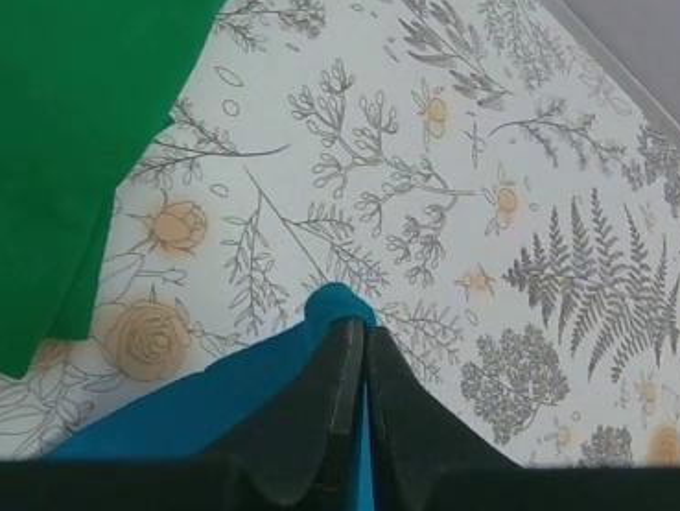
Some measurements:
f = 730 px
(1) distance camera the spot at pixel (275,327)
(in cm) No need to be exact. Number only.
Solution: 27
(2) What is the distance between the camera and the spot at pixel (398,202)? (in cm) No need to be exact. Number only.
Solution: 30
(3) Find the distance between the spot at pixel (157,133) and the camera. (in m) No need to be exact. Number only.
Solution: 0.23
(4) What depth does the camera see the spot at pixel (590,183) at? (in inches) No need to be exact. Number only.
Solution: 15
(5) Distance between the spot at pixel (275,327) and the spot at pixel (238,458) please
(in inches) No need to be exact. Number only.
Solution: 7
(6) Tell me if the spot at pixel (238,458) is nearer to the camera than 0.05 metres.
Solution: No.
